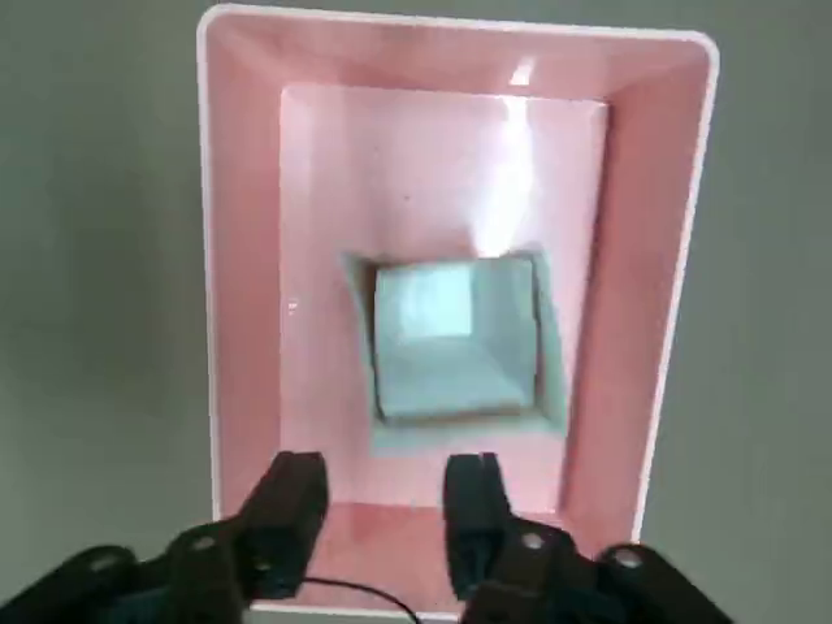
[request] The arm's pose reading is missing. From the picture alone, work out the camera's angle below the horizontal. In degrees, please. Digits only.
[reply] 79
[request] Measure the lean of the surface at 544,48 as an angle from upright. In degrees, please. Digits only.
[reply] 3
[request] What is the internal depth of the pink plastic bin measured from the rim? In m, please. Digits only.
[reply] 0.099
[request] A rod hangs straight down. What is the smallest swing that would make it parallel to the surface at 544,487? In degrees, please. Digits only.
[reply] 90
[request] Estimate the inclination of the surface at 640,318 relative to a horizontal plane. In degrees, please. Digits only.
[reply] 86
